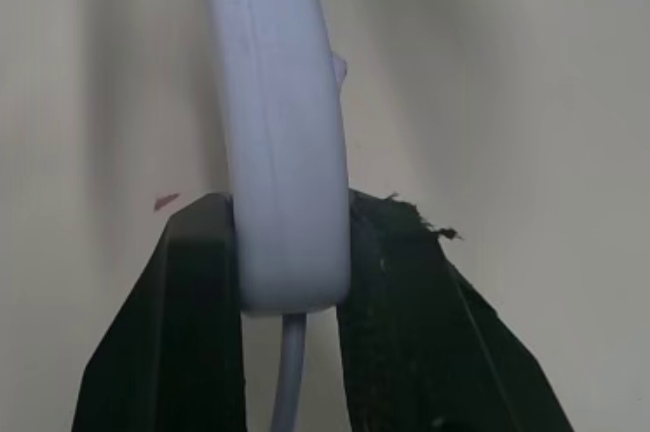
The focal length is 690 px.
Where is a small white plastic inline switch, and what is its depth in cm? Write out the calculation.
Position in the image: (277, 82)
Opposite edges: (221, 112), (337, 97)
Size in the image = sqrt((337 - 221)^2 + (112 - 97)^2) = 117 px
Actual size ≈ 1.3 cm
Depth = focal length * actual size / size in the image = 690 * 1.3 / 117 = 7.7 cm
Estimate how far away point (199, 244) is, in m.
0.076
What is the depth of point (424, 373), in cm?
6.3
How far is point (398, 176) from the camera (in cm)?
15.8
